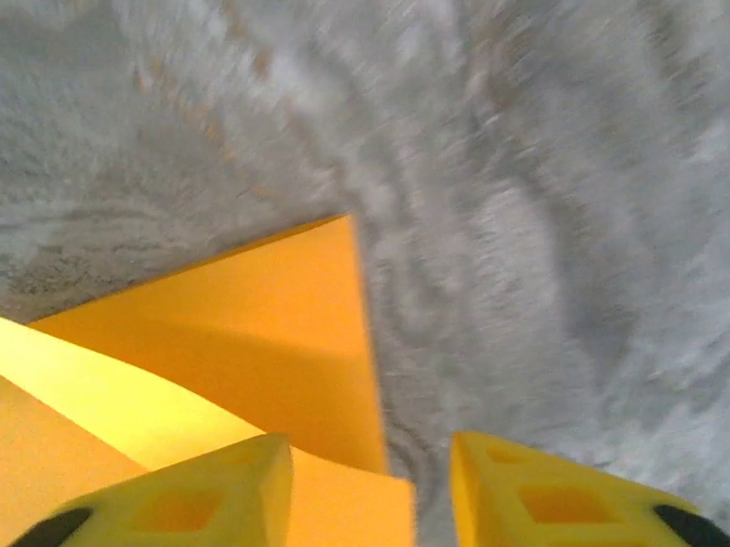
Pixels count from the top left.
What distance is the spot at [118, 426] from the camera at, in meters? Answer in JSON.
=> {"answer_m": 0.102}
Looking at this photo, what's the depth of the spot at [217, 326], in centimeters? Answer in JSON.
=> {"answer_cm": 11.5}
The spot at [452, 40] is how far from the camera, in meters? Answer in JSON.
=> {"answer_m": 0.141}
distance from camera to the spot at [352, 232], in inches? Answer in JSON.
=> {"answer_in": 5.4}
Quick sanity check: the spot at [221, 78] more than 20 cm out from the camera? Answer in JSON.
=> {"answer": false}
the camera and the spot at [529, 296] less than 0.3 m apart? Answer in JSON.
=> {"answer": true}
